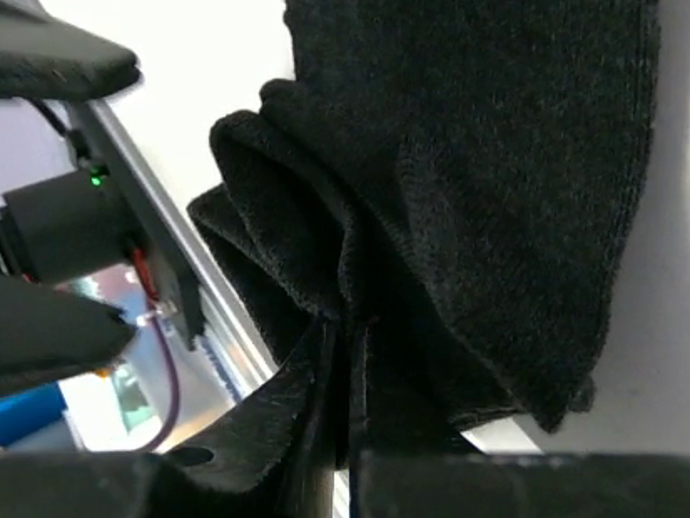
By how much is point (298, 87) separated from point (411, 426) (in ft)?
0.289

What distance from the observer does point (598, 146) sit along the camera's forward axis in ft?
0.277

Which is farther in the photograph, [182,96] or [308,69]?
[182,96]

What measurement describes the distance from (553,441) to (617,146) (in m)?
0.066

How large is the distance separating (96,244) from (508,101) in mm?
336

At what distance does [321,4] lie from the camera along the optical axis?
12.7cm

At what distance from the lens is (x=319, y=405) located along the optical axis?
9.5cm

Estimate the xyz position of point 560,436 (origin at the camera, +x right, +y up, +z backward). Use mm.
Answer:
(41, -34, -123)

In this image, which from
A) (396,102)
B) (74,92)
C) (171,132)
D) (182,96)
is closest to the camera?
(74,92)

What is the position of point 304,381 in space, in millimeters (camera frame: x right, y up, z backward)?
(-6, -19, -102)

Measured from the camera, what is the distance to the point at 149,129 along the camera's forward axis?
1.064 feet

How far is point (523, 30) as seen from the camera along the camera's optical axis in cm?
8.7

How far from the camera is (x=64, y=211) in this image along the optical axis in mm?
376

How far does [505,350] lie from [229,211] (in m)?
0.083

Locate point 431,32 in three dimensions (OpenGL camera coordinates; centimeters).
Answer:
(1.4, 3.6, -10.3)

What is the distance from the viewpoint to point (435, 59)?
4.11 inches

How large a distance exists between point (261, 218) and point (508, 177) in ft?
0.221

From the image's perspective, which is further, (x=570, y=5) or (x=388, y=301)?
(x=388, y=301)

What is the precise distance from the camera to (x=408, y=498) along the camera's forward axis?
32 millimetres

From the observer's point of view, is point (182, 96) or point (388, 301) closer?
point (388, 301)

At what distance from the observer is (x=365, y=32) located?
118mm

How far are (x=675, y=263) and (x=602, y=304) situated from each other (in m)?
0.013

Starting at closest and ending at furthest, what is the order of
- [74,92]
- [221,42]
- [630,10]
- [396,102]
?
[630,10] < [74,92] < [396,102] < [221,42]
